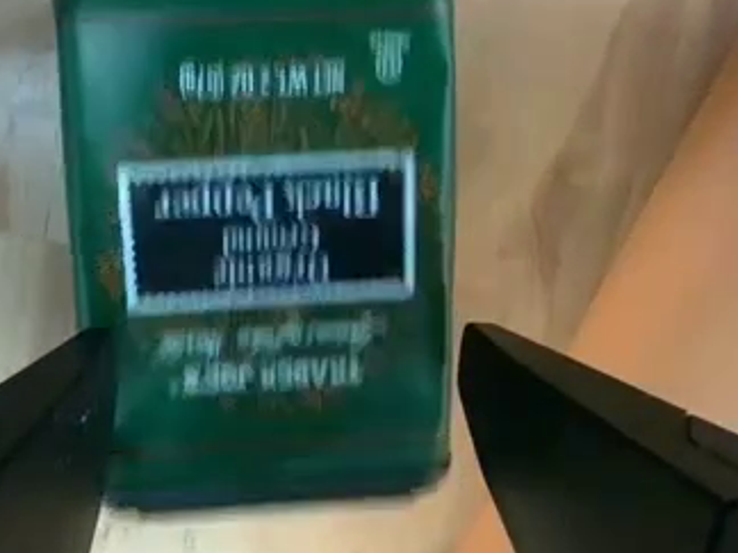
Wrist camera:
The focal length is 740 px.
**Question:** Say the depth of point (536, 30).
**Answer:** Close to 14.5 centimeters.

**Question:** Estimate the camera's range to point (285, 399).
**Answer:** The depth is 11.7 centimeters.

**Question:** Tell me the distance from the camera to point (297, 1).
**Answer:** I'd estimate 10.6 centimeters.

**Question:** Let me know the depth of point (329, 340).
**Answer:** Depth: 11.7 centimeters.

